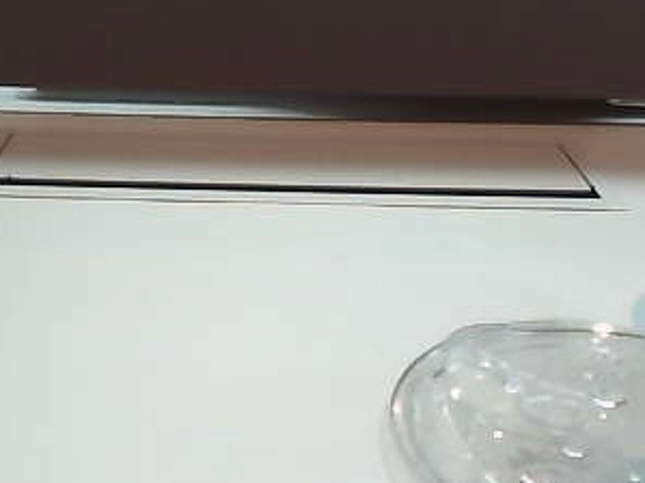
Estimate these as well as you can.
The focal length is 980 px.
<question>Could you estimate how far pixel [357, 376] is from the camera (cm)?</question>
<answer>42.5 cm</answer>
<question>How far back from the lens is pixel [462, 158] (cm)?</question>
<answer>67.6 cm</answer>
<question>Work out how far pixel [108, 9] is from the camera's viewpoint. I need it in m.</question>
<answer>0.686 m</answer>
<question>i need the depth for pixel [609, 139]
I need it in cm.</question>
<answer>71.8 cm</answer>
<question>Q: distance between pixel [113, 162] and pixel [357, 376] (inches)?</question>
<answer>11.4 in</answer>
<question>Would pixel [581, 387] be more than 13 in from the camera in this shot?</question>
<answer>Nope</answer>
